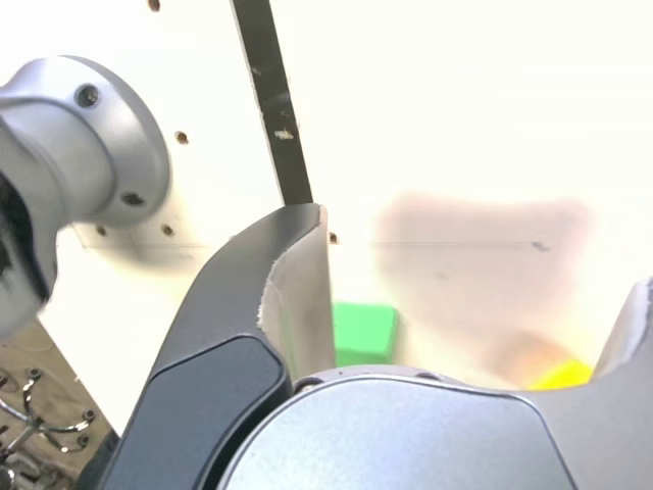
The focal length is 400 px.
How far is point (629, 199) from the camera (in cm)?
18.1
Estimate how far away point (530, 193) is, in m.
0.191
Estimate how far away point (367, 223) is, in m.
0.224
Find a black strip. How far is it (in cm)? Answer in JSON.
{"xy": [255, 17], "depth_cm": 18.3}
